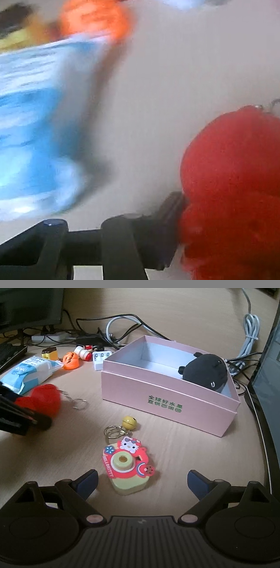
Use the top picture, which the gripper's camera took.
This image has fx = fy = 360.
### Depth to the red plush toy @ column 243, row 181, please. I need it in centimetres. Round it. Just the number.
12

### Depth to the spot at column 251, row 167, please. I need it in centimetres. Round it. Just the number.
12

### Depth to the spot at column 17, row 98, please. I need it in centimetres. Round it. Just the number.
18

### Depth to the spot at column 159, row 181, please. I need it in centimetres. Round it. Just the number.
18

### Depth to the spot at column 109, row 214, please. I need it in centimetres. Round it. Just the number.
18

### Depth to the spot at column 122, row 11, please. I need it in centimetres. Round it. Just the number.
25

